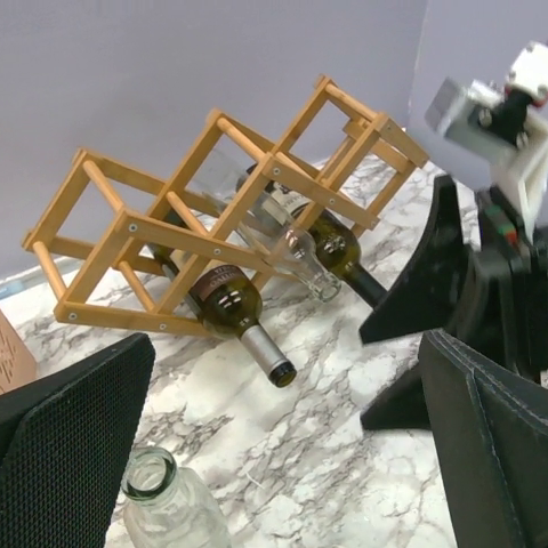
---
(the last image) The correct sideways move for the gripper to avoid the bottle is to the right.
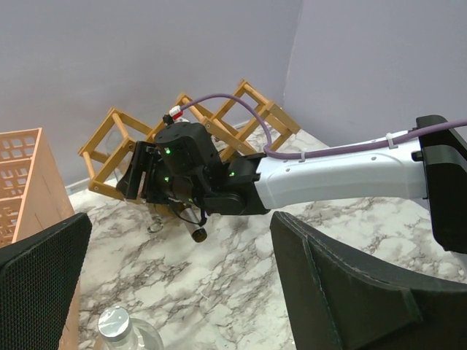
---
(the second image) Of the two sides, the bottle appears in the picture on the left.
